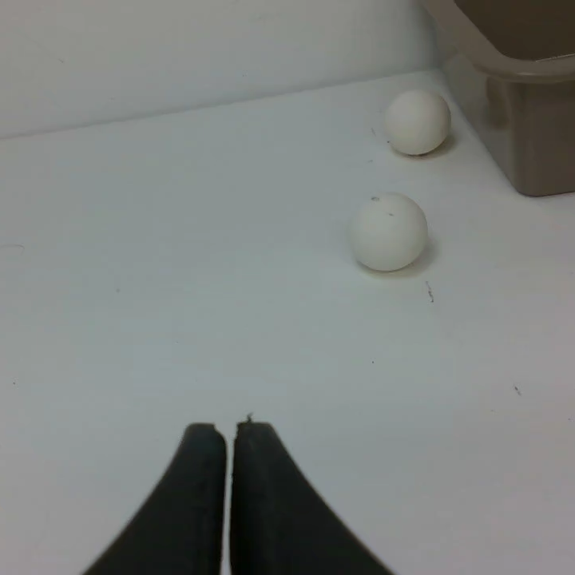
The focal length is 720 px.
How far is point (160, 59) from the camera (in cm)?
54.4
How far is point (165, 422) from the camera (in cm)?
32.3
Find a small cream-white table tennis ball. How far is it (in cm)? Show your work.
Location: (389, 222)
Opposite edges: (382, 195), (395, 270)
Apparent span = sqrt((395 - 382)^2 + (270 - 195)^2) = 76 px
Actual span ≈ 3.8 cm
Depth = focal length * actual span / apparent span = 720 * 3.8 / 76 = 36.0 cm
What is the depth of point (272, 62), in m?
0.55
